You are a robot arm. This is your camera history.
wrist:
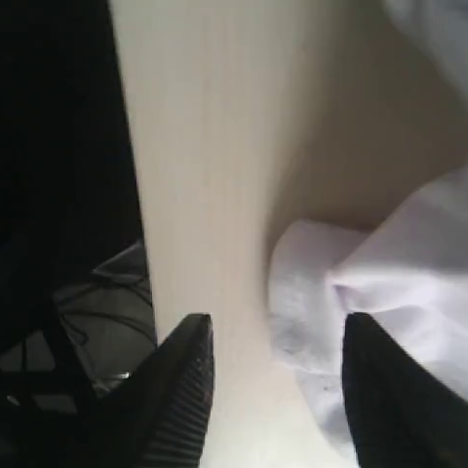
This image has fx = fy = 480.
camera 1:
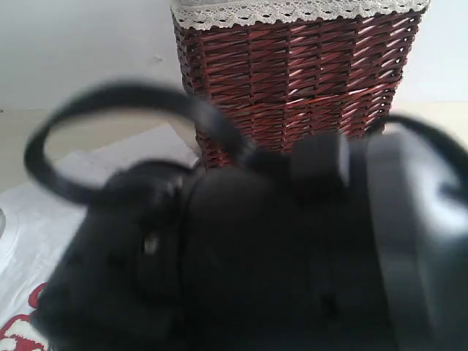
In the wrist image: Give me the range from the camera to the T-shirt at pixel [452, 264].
204mm
